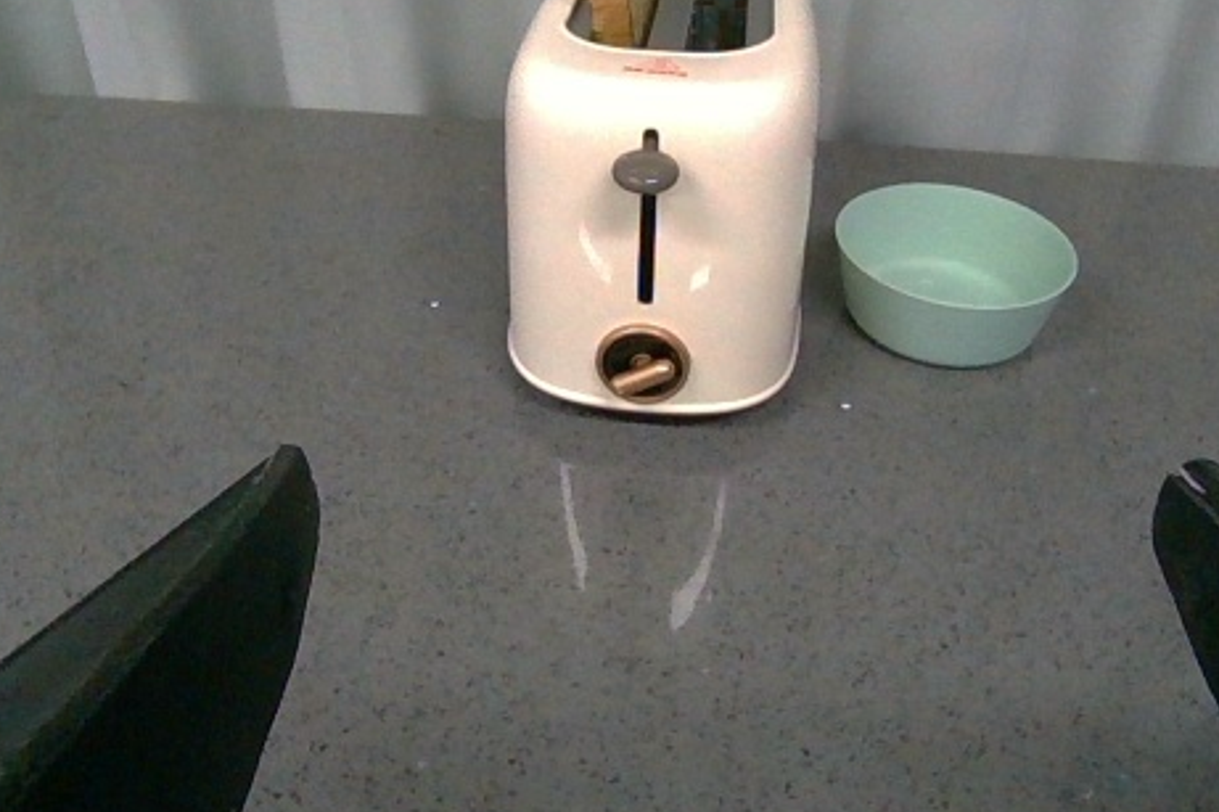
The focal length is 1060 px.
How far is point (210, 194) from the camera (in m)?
0.665
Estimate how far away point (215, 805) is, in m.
0.083
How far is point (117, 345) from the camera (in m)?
0.525
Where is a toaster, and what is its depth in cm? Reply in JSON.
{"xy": [659, 218], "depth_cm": 40.8}
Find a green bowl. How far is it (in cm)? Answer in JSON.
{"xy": [955, 273], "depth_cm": 58.7}
